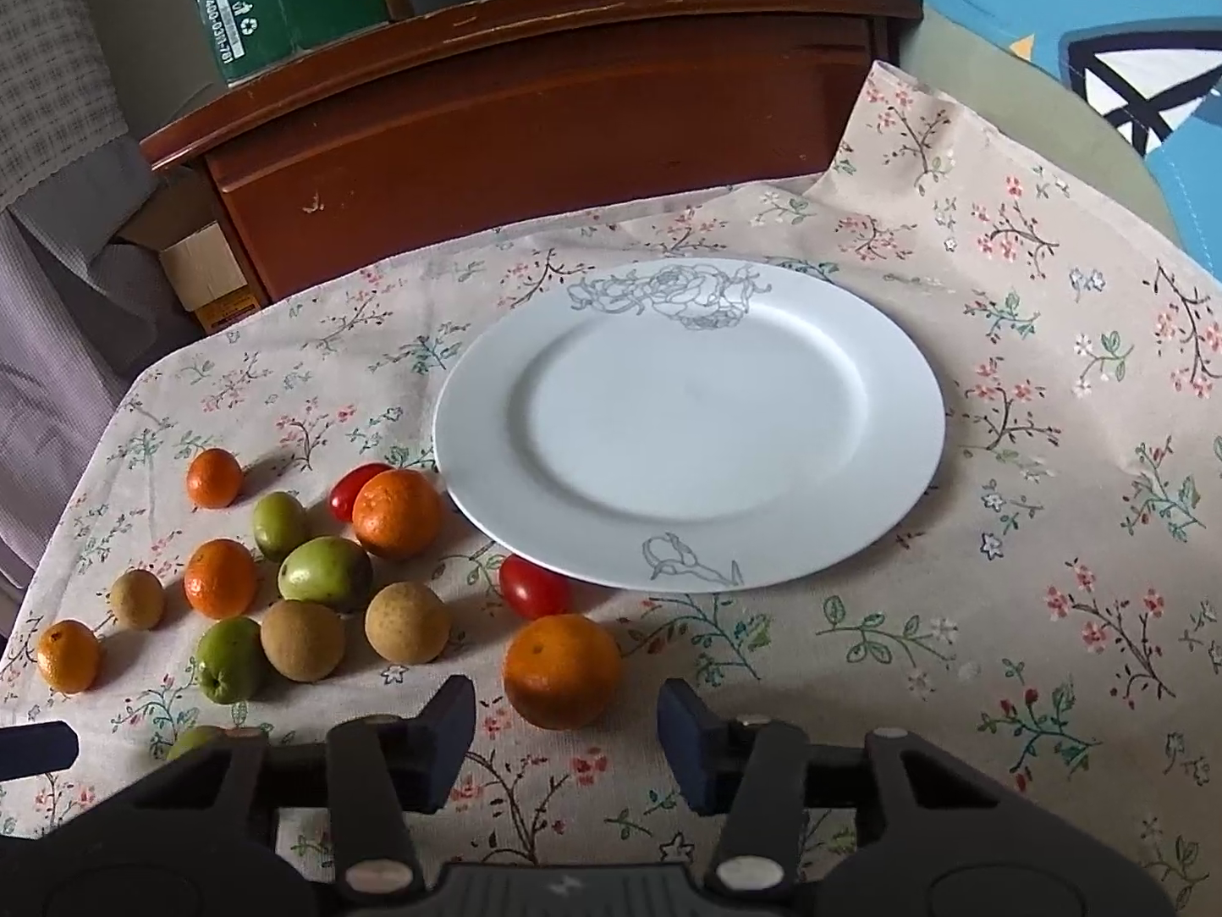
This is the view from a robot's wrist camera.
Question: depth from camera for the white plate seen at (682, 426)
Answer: 241 mm

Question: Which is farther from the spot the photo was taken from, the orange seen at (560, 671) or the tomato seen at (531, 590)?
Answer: The tomato

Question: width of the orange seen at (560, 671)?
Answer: 32 mm

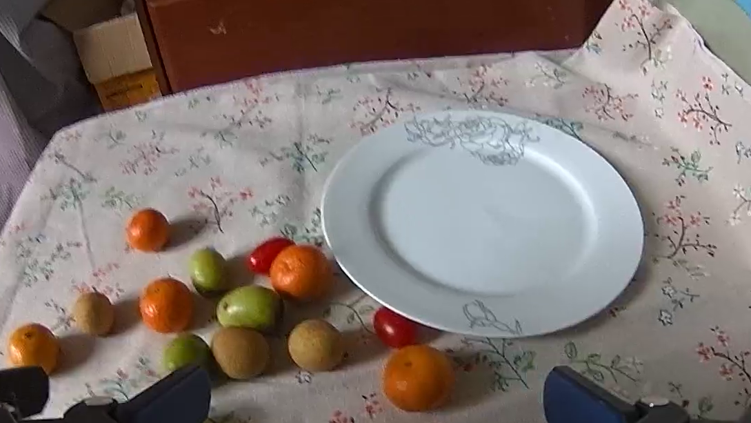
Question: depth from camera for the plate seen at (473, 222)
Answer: 323 mm

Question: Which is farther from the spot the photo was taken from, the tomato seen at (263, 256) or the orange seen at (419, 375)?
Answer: The tomato

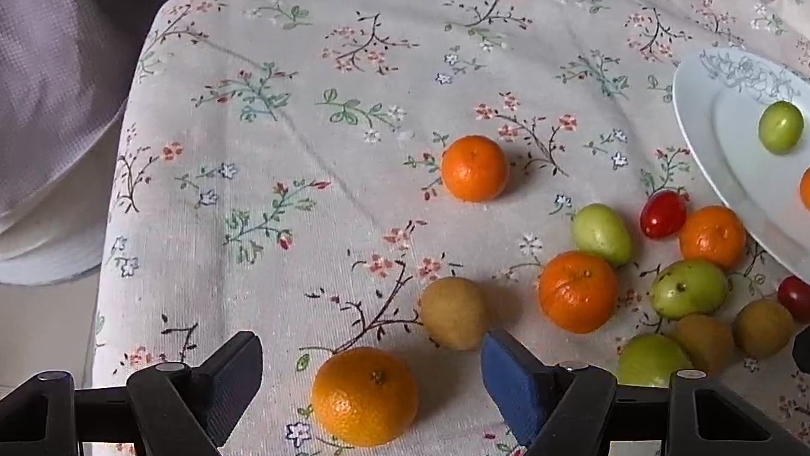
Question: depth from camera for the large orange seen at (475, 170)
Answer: 229 mm

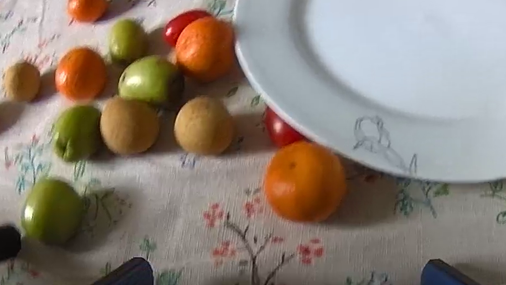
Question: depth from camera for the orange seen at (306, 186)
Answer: 154 mm

